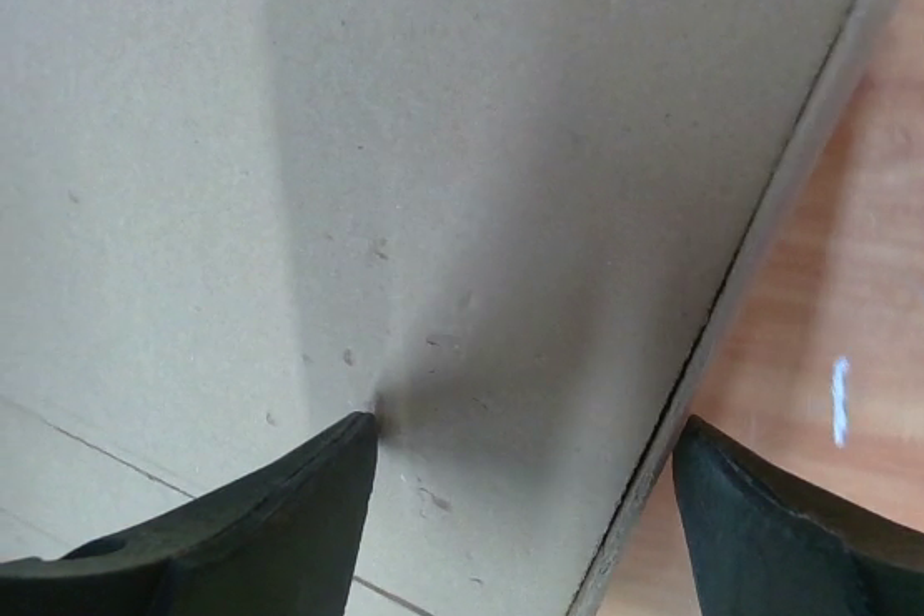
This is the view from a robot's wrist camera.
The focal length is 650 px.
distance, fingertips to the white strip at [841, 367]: 9 centimeters.
